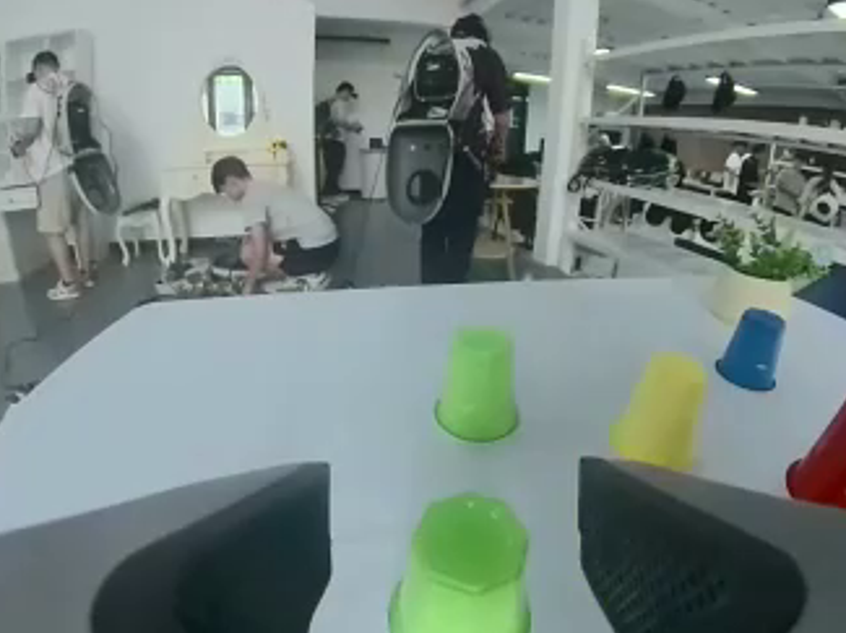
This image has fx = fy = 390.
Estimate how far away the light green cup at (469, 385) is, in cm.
30.4
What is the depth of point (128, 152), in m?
2.71
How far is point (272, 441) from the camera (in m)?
0.29
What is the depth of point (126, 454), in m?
0.25
